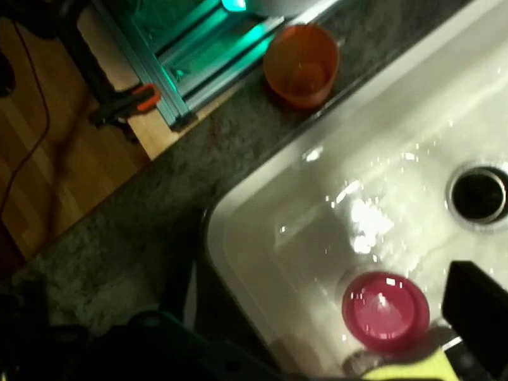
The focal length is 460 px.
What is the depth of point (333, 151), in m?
0.66
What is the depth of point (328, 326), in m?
0.74
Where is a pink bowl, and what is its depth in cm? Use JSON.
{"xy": [386, 312], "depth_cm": 72.7}
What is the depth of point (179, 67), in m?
0.65
